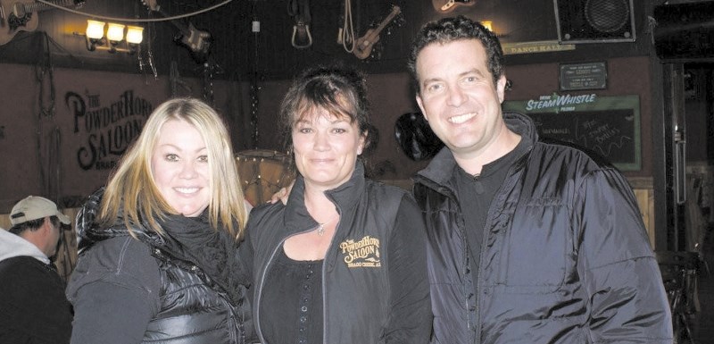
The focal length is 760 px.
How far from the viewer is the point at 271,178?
7.42 metres

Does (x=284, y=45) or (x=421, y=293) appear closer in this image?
(x=421, y=293)

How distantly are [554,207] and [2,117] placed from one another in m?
6.56

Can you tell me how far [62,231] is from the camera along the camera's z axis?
7660mm

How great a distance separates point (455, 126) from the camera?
2270 mm

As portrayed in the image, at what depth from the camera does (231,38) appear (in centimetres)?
1053

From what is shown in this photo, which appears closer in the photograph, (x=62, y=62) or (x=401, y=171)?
(x=62, y=62)

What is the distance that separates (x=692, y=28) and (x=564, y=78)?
2.91 m

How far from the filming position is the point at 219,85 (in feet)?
33.8

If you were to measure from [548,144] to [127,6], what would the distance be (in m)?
7.35

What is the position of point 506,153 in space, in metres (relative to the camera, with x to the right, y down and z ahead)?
(0.45, -0.06, 2.30)

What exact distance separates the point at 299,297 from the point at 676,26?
466cm

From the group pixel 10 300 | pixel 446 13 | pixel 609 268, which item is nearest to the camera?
pixel 609 268

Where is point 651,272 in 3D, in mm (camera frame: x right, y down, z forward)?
(748, 257, 1945)

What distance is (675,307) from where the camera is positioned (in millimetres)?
4879

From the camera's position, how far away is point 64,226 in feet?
25.1

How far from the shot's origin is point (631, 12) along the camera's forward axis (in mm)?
7516

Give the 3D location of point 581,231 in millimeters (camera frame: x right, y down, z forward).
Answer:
(597, 159, 2033)

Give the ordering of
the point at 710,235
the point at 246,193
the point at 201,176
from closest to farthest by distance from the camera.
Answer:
the point at 201,176, the point at 246,193, the point at 710,235

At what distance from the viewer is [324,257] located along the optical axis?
238 cm

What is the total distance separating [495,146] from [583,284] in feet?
1.62

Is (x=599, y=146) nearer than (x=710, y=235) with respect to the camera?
Yes

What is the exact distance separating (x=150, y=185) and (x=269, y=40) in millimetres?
8754
